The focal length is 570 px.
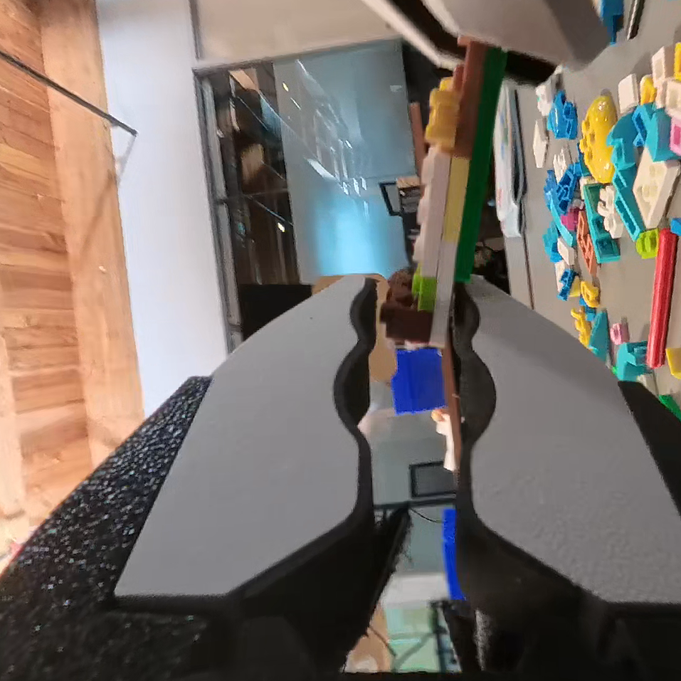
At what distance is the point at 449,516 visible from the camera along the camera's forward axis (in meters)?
2.136

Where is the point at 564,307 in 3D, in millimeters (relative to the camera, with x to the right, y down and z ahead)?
(136, -20, 326)

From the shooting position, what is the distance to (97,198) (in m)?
4.275

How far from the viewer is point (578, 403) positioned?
86 mm

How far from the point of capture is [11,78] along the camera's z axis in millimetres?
3973

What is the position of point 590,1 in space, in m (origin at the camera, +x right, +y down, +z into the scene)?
(0.036, -0.048, 0.075)

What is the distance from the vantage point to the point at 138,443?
8.7cm

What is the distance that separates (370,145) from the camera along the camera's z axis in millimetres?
4037

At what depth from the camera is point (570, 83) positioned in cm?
24.8

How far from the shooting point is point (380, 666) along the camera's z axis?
4084 mm

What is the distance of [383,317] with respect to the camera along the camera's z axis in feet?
0.393
